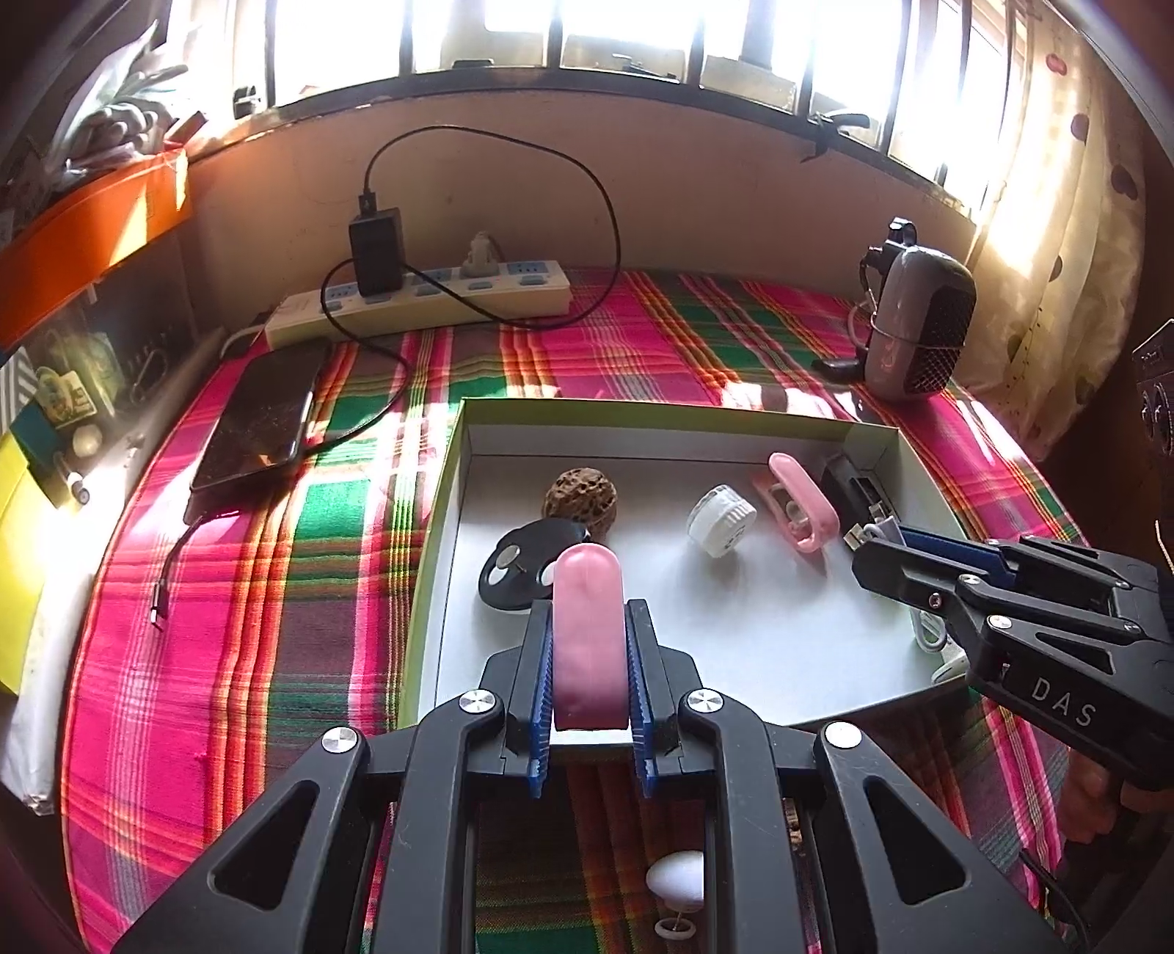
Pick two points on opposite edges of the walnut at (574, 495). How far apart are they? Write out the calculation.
True size ≈ 2.9 cm
Edge pixels: (551, 483), (616, 517)
Size in the image = sqrt((616 - 551)^2 + (517 - 483)^2) = 73 px
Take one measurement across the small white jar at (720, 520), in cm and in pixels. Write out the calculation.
True size ≈ 2.7 cm
Edge pixels: (698, 547), (740, 496)
Size in the image = sqrt((740 - 698)^2 + (547 - 496)^2) = 66 px
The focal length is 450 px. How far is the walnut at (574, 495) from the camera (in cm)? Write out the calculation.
Depth = focal length * true size / size in the image = 450 * 2.9 / 73 = 17.9 cm
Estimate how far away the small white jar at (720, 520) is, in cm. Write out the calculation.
Depth = focal length * true size / size in the image = 450 * 2.7 / 66 = 18.4 cm
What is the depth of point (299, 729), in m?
0.125
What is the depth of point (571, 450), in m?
0.221
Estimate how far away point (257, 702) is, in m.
0.127
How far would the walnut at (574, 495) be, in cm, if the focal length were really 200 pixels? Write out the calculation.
Depth = focal length * true size / size in the image = 200 * 2.9 / 73 = 7.9 cm
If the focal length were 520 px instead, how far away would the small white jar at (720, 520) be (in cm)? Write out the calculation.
Depth = focal length * true size / size in the image = 520 * 2.7 / 66 = 21.3 cm
